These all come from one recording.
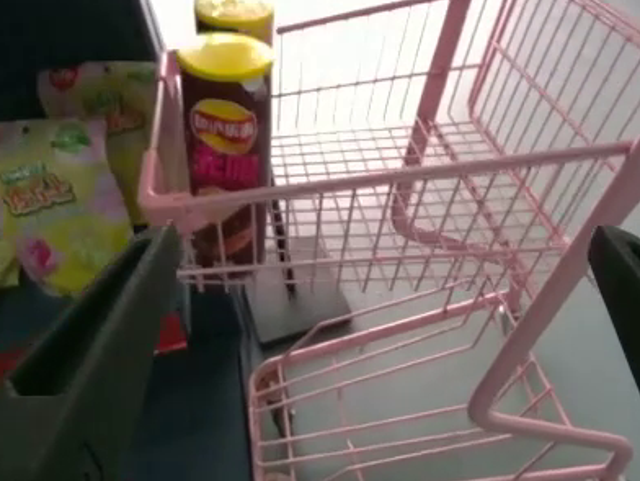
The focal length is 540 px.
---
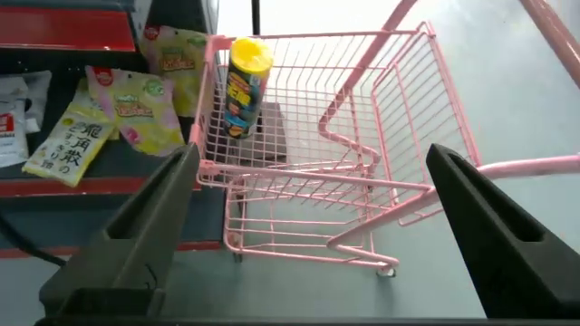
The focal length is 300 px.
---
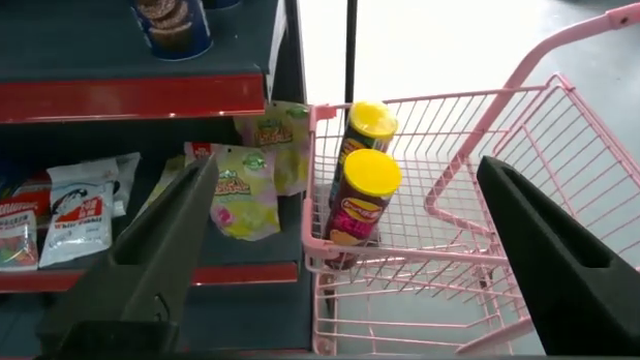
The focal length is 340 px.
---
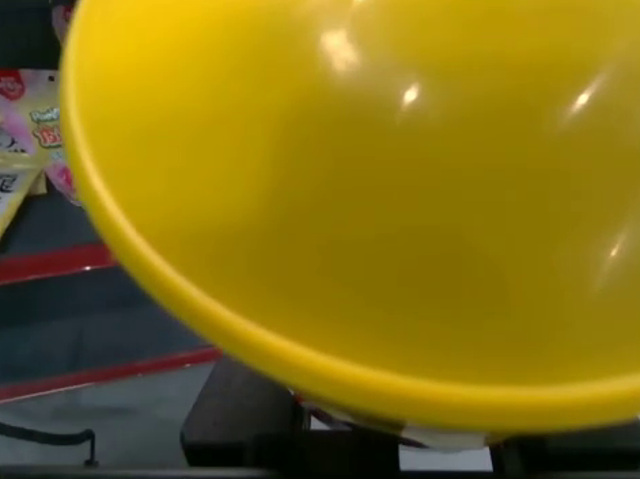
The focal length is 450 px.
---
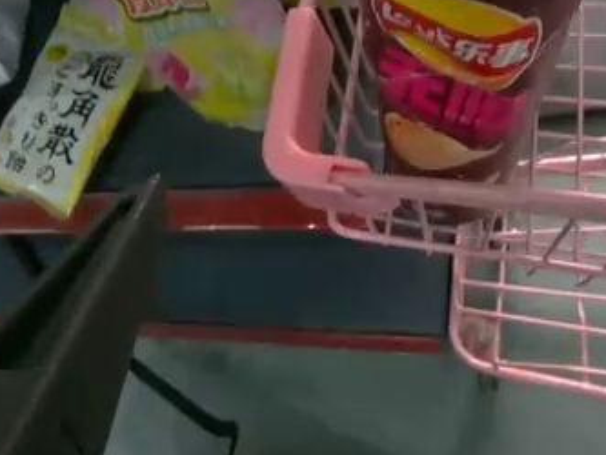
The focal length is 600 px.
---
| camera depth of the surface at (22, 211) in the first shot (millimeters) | 591 |
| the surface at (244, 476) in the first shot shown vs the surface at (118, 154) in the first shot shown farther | surface at (244, 476) in the first shot shown |
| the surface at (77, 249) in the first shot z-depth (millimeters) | 613 |
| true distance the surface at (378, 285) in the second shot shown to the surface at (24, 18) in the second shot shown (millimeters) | 1209 |
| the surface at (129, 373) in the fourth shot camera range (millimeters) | 1006 |
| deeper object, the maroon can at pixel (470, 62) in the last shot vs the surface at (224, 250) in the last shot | surface at (224, 250) in the last shot |
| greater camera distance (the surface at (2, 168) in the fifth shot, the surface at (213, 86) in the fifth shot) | surface at (2, 168) in the fifth shot |
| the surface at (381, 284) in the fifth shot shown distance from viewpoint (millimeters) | 826 |
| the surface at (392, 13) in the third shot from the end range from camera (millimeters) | 2567 |
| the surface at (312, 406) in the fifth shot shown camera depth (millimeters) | 934 |
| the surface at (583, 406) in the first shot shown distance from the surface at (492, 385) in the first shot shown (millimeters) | 634 |
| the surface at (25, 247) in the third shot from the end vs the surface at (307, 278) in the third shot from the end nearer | surface at (25, 247) in the third shot from the end |
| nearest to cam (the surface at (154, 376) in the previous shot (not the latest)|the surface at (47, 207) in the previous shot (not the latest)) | surface at (47, 207) in the previous shot (not the latest) |
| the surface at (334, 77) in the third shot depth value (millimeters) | 1958 |
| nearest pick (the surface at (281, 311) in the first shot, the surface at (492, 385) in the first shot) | surface at (492, 385) in the first shot |
